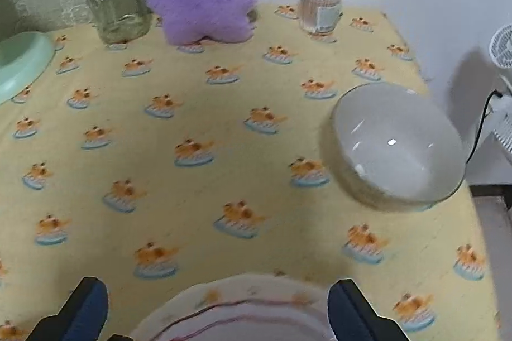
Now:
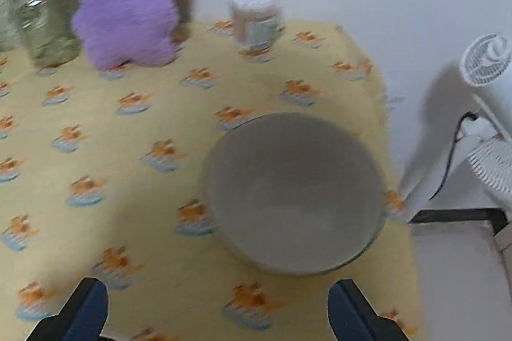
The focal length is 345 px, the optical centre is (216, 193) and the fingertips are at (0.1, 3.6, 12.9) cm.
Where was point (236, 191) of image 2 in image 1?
[340, 149]
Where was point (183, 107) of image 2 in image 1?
[271, 79]
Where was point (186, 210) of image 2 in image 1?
[295, 166]
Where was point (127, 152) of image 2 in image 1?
[227, 117]
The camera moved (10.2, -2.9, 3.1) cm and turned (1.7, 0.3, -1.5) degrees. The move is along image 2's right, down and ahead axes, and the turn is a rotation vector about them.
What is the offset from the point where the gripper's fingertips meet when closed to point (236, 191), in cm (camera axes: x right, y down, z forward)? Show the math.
Same point in image 1: (340, 149)
Lens distortion: too large to triangulate
Estimated depth ≈ 25.4 cm
Right of the camera = (x − centre x) × depth / focal length = (236 − 216) × 25.4 / 345 = 1.5 cm
Down from the camera = (y − centre y) × depth / focal length = (191 − 193) × 25.4 / 345 = -0.1 cm
Offset = (right, down, depth) − fingertips = (1.5, -0.1, 25.4) − (0.1, 3.6, 12.9) = (1.4, -3.7, 12.5) cm
Would closing now pinch that exact spot? no
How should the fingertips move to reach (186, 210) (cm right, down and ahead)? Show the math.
Same point in image 1: (295, 166)
Lens distortion: small
With the camera's turn undone = (295, 166) rotated by (-1.7, -0.3, 1.5) degrees = (294, 178)
Parallax in x = 294 − 186 = 108 px
Pixels from centre = 294 − 216 = 78 px
Depth = (focal length × move right − pixels from centre × move ahead) / parallax = (345 × 10.2 − 78 × 3.1) / 108 = (3519 − 241.8) / 108 = 3277.2 / 108 = 30.3 cm
Right of the camera = (x − centre x) × depth / focal length = (186 − 216) × 30.3 / 345 = -2.6 cm
Down from the camera = (y − centre y) × depth / focal length = (210 − 193) × 30.3 / 345 = 1.5 cm
Offset = (right, down, depth) − fingertips = (-2.6, 1.5, 30.3) − (0.1, 3.6, 12.9) = (-2.7, -2.1, 17.4) cm
Would closing now pinch that exact spot? no
